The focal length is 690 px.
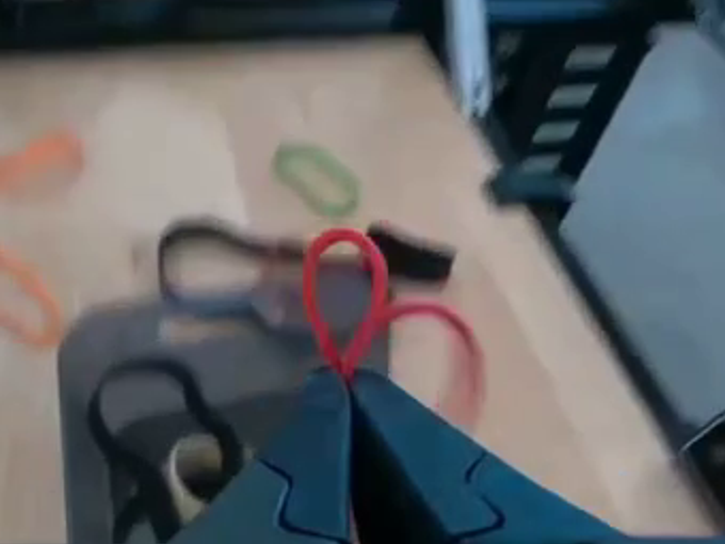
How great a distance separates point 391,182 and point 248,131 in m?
0.11

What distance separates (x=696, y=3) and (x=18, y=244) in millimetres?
648

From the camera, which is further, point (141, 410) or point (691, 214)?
point (691, 214)

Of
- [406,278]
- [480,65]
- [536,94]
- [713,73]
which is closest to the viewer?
[406,278]

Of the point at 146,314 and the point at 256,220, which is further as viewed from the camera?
the point at 256,220

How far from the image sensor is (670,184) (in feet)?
6.40

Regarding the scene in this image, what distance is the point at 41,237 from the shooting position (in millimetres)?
397

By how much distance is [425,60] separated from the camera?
1.959ft

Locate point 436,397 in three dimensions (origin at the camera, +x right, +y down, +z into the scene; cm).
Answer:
(3.7, 6.6, 37.2)

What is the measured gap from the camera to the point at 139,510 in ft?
0.96

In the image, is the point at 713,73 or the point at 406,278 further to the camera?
the point at 713,73

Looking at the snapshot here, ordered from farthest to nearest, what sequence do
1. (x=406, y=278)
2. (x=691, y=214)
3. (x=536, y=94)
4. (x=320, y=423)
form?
(x=691, y=214), (x=536, y=94), (x=406, y=278), (x=320, y=423)

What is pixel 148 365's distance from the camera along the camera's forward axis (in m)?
0.30

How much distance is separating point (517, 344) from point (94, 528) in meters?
0.24

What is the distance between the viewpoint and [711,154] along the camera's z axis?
2076mm

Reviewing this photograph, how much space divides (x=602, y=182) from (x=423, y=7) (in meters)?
1.43

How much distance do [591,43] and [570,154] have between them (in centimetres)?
12.6

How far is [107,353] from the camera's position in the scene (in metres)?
0.28

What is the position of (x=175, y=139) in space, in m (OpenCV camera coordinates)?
(-0.133, -0.094, 0.477)

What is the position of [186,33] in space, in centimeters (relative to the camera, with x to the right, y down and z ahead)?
(-14.5, -19.6, 55.1)

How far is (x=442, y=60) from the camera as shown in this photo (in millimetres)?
600

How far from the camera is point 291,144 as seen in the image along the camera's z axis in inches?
19.43

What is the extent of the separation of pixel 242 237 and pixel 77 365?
16.8 cm
